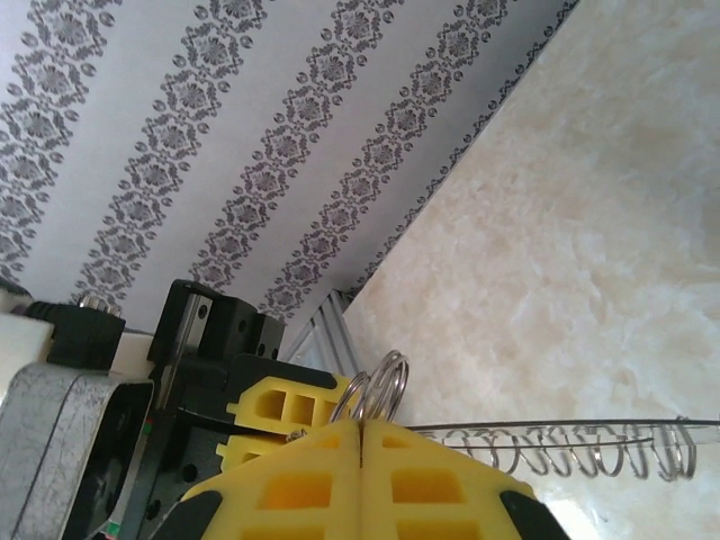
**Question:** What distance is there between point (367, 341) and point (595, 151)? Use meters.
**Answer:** ~0.385 m

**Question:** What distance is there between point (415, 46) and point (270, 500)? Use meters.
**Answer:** ~0.625 m

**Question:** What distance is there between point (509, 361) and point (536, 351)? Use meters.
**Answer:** ~0.032 m

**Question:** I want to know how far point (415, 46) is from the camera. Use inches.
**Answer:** I'd estimate 23.1 in.

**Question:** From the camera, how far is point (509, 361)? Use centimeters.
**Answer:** Approximately 45.7 cm.

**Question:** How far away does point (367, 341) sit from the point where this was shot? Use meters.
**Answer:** I'd estimate 0.661 m.

